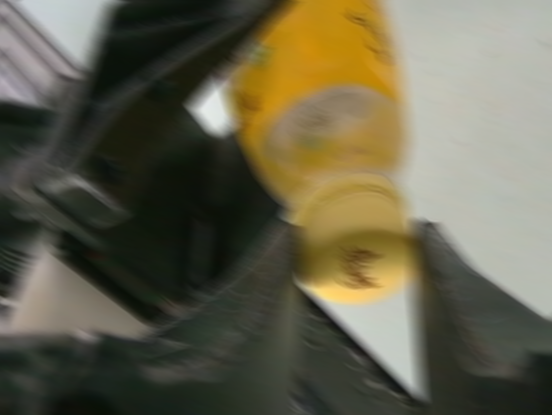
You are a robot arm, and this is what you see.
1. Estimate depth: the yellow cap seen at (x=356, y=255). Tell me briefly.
The depth is 13.8 cm.
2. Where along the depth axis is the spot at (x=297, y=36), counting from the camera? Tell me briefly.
18.9 cm or so.
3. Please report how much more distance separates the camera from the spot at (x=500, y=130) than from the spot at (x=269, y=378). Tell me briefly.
Depth difference is 27.8 cm.
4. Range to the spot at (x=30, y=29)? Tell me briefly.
Roughly 65.6 cm from the viewpoint.
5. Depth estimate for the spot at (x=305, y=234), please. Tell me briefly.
14.0 cm from the camera.
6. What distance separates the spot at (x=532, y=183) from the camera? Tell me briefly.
35.5 cm from the camera.
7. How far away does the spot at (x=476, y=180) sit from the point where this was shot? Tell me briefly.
Estimated at 37.7 cm.
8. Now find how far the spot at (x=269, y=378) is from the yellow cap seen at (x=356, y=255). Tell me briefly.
roughly 5.4 cm
